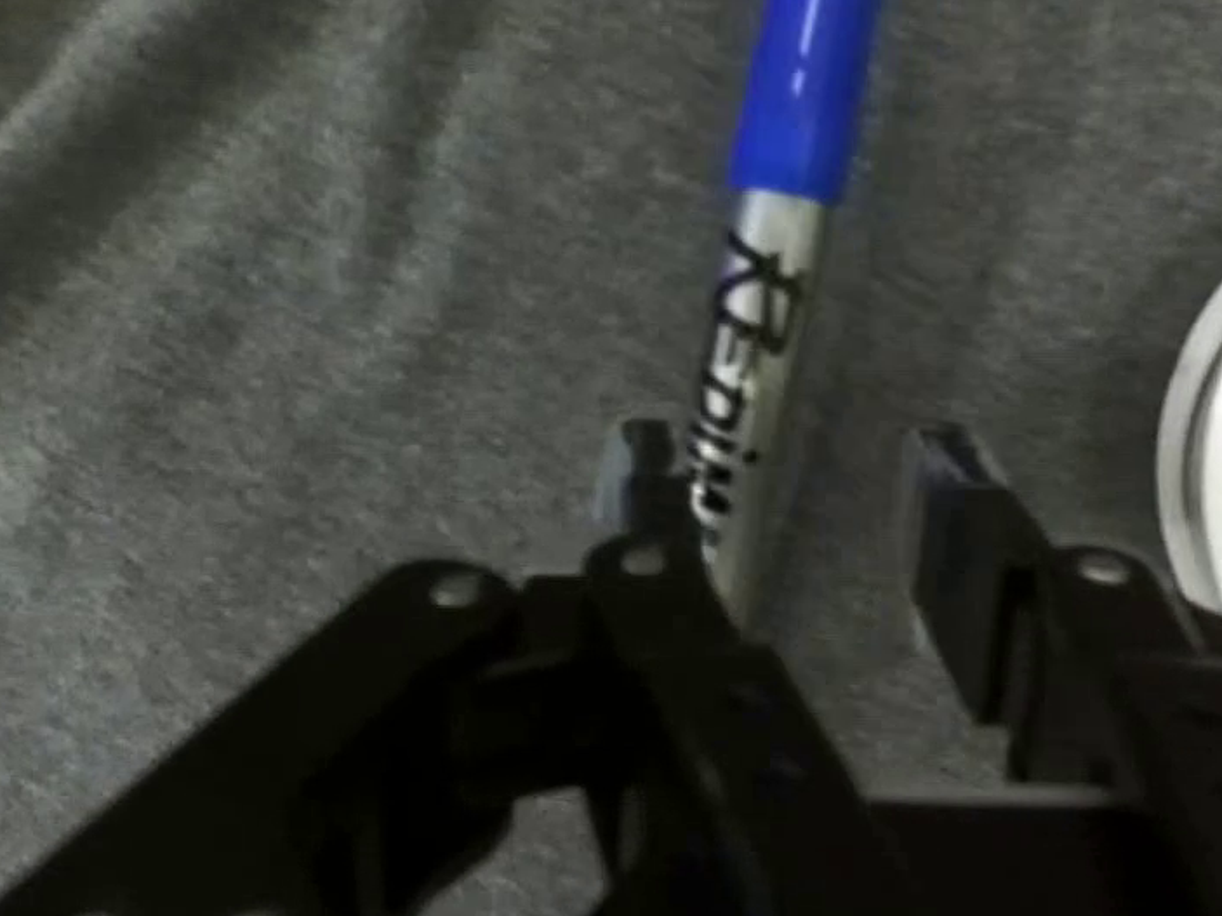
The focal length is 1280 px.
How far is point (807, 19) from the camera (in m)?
0.188
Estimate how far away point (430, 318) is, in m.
0.226
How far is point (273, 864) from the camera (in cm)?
8.5
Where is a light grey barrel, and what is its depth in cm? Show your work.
Location: (763, 324)
Opposite edges: (695, 398), (786, 413)
Size in the image = √((786 - 695)² + (413 - 398)²) = 92 px
Actual size ≈ 1.4 cm
Depth = focal length × actual size / size in the image = 1280 × 1.4 / 92 = 19.5 cm
